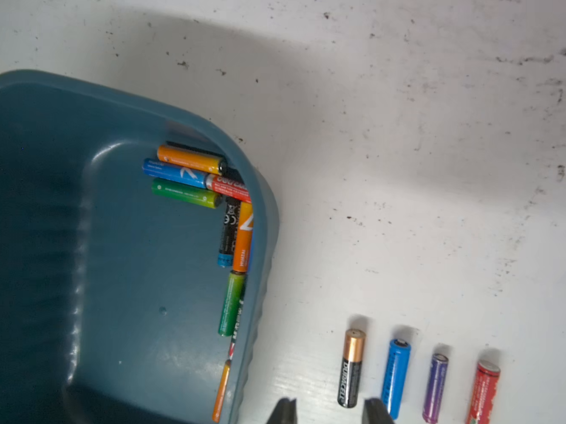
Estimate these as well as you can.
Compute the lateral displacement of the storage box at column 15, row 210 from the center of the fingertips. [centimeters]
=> 17.0 to the left
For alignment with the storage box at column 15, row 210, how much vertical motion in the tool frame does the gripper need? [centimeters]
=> 3.7 up
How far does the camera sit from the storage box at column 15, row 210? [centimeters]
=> 15.7
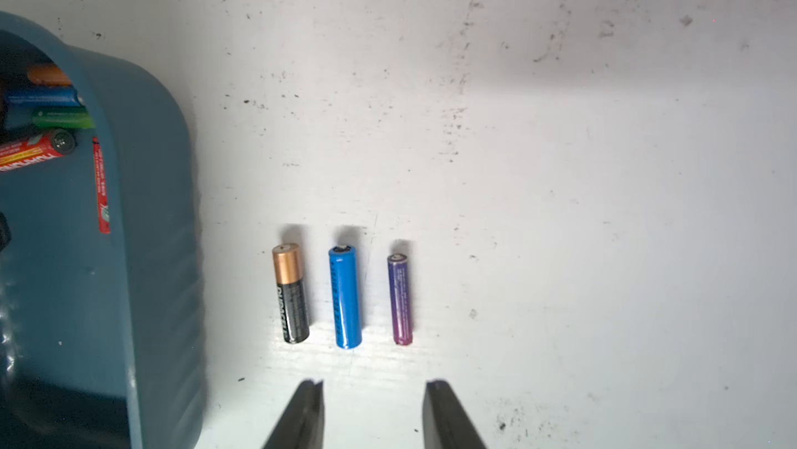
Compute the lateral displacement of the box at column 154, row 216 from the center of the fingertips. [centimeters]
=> 8.9 to the left
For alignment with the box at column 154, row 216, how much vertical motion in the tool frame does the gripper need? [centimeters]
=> 0.9 up
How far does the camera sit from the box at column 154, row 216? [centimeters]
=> 15.6
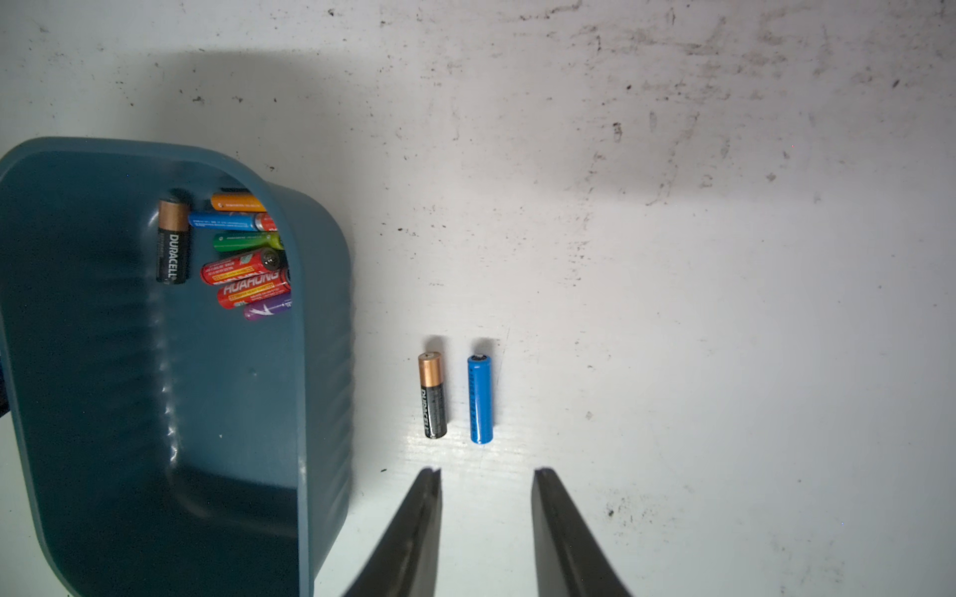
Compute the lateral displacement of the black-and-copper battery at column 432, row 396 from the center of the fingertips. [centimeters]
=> 2.8 to the left
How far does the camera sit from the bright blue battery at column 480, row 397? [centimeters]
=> 19.5
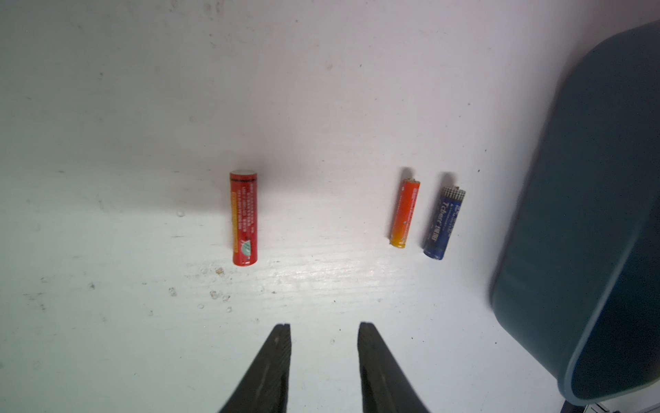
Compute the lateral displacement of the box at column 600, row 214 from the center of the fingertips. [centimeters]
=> 15.7 to the right
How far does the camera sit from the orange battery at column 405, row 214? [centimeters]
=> 14.8
